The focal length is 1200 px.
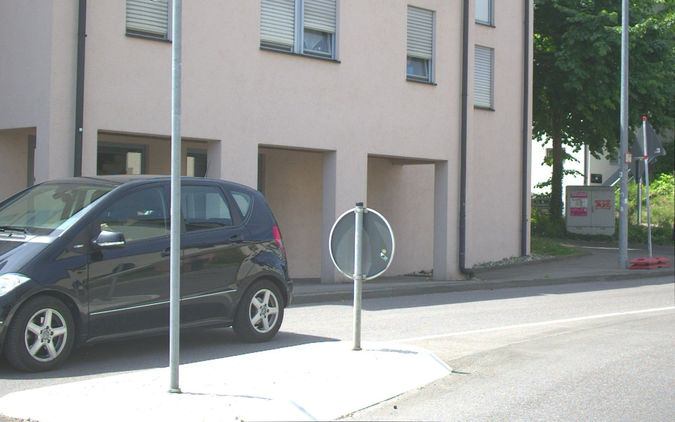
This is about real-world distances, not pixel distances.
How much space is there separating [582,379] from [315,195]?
12.7 meters

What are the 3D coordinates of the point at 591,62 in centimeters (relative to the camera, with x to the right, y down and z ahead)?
(737, -413, 3463)

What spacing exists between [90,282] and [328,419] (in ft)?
9.48

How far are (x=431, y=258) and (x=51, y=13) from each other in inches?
426

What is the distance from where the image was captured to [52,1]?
16378 millimetres

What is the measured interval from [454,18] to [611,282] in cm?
567

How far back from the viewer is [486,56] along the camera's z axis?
26178 mm

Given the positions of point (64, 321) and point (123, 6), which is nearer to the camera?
point (64, 321)

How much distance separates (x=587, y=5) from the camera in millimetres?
30059

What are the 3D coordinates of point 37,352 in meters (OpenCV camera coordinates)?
(-2.31, 1.12, 9.35)

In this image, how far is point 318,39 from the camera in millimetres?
20148

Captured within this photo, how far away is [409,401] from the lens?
344 inches

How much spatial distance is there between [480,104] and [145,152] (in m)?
6.45

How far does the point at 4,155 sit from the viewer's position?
690 inches

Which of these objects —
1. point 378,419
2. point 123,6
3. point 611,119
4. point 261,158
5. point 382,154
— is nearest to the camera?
point 378,419

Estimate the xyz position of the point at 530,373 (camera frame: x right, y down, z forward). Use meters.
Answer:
(1.62, 1.38, 10.03)

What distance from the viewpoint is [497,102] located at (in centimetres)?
2645

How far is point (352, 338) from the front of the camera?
12147 mm

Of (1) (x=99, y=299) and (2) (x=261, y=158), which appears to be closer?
(1) (x=99, y=299)

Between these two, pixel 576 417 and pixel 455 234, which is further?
pixel 455 234

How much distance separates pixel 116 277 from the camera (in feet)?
32.6

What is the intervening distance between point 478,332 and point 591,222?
23468 millimetres

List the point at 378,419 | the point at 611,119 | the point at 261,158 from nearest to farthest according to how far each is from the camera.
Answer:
the point at 378,419 < the point at 261,158 < the point at 611,119
